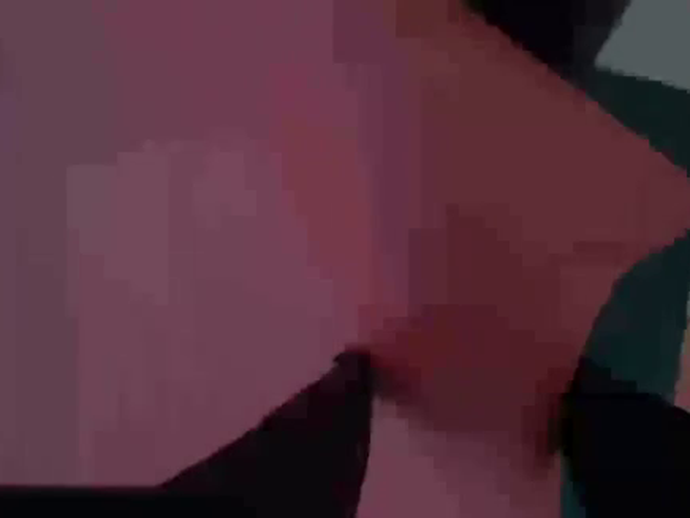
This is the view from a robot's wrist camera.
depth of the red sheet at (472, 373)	4.3 inches
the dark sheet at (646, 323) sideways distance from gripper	right by 1.7 inches
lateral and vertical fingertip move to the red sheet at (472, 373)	right by 0.1 inches and up by 0.0 inches
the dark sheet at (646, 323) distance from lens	4.6 inches
